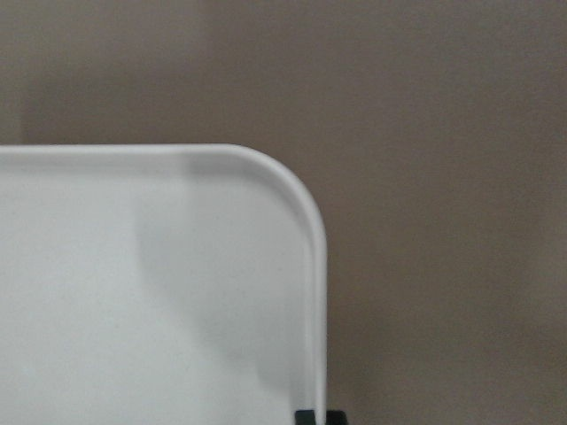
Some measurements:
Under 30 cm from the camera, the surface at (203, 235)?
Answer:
Yes.
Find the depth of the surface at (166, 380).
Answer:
About 20.0 cm.
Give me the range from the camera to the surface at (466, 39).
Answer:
About 18.5 cm.
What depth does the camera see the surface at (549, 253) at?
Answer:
About 19.1 cm.
